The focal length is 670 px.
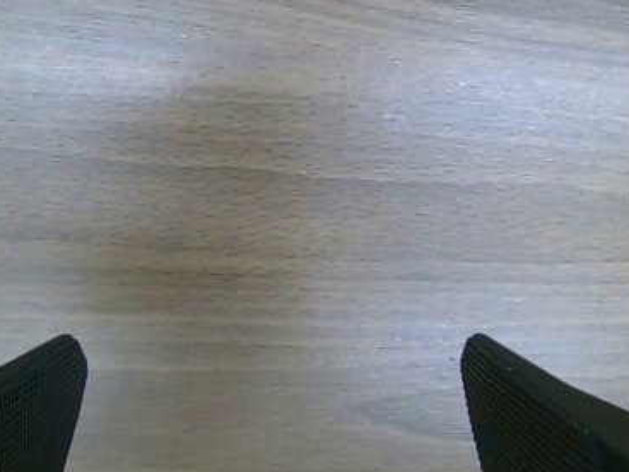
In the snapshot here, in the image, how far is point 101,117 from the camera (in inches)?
7.87

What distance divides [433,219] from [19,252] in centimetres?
13.2

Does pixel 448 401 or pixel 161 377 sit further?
pixel 448 401

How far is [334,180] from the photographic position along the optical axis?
8.52 inches

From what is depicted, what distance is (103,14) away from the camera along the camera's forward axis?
0.641ft

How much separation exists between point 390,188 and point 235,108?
0.06 meters

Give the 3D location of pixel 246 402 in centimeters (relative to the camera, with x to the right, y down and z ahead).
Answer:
(-2.3, 5.7, 22.4)

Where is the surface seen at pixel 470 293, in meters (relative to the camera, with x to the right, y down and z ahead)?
(0.054, 0.020, 0.232)

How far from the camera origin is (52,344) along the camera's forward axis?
133 mm

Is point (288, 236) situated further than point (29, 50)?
Yes

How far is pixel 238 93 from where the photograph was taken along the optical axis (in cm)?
20.6

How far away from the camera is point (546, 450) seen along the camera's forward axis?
100mm

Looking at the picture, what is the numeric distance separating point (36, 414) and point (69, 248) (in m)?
0.09

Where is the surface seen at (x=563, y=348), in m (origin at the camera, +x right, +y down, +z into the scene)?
(0.090, 0.041, 0.243)

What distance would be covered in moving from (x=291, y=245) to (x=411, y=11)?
0.08 metres

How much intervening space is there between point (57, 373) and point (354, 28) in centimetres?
13.6

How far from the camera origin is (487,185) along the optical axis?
0.742 ft

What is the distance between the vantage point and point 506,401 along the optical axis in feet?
0.39

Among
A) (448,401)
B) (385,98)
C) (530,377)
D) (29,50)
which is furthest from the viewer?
(448,401)

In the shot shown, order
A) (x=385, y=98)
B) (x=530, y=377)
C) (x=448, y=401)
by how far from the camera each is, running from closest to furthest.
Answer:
(x=530, y=377), (x=385, y=98), (x=448, y=401)

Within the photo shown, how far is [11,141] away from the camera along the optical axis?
19.6 cm

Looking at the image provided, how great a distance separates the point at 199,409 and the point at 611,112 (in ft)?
0.56
